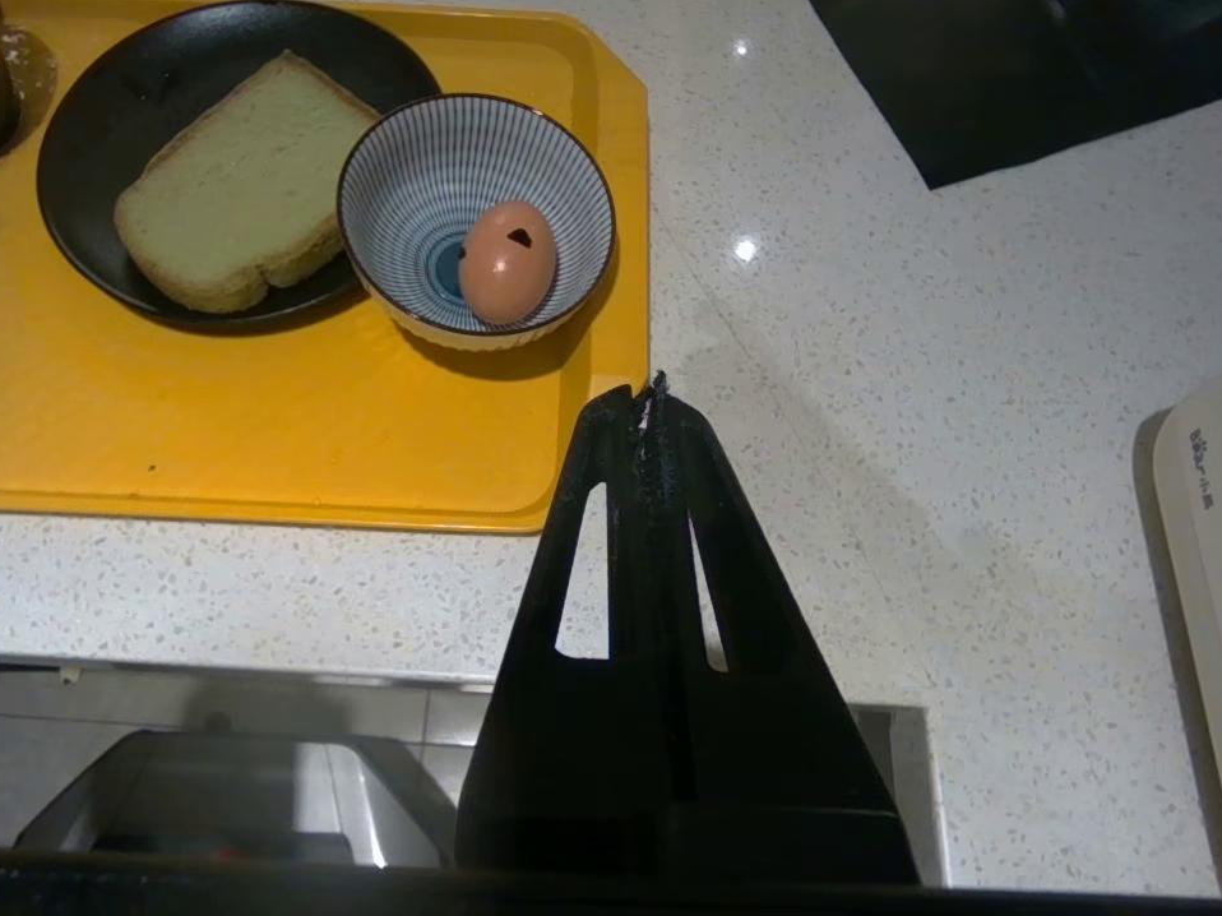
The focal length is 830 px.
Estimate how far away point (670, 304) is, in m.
0.418
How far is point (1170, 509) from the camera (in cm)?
35.3
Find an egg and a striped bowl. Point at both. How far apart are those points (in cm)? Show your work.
Egg: at (508, 254), depth ≈ 33.8 cm
Striped bowl: at (468, 152), depth ≈ 36.4 cm
Offset in the image plane ≈ 5.5 cm
Depth offset = 36.4 − 33.8 = 2.6 cm
Total distance = √(offset in the image plane² + depth offset²) = √(5.5² + 2.6²) = 6.1 cm
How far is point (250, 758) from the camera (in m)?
0.903
